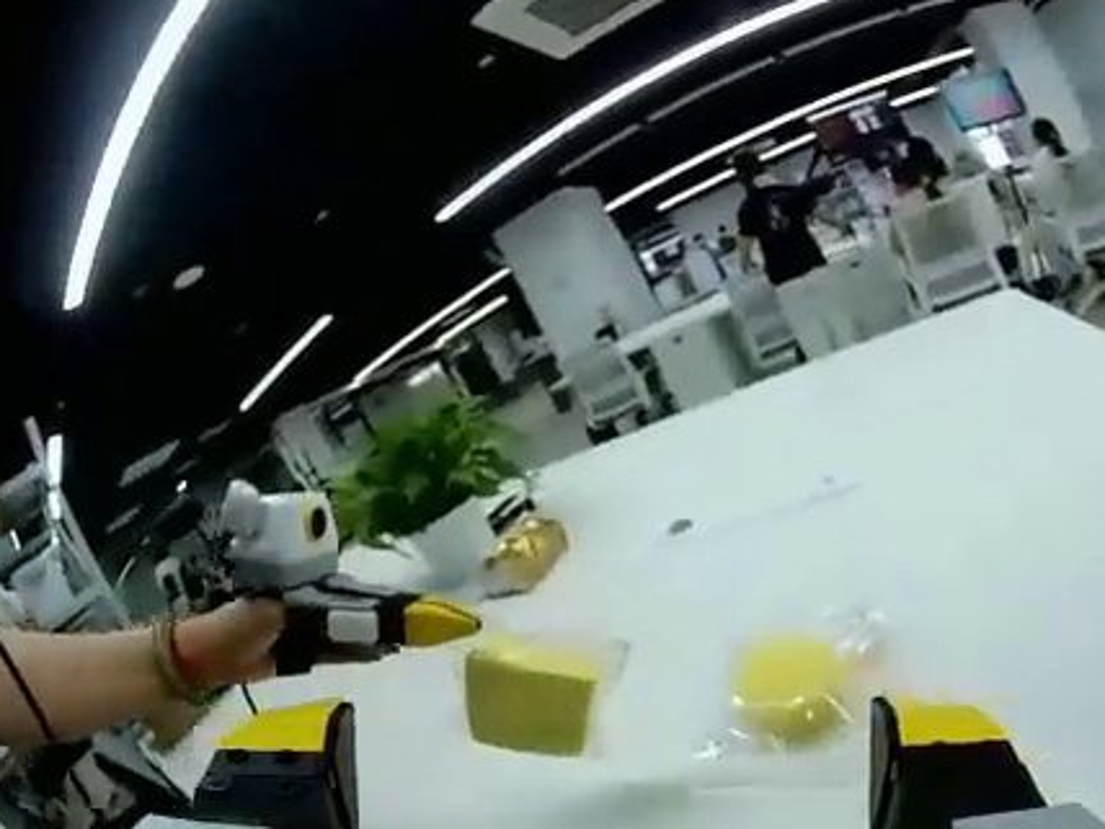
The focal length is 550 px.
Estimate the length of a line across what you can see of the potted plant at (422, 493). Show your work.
Actual size ≈ 29.7 cm
Edges: (398, 543), (467, 401)
Apparent size = √((467 − 398)² + (543 − 401)²) = 158 px
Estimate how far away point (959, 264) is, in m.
2.21
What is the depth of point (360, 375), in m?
5.41
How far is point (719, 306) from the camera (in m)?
3.36
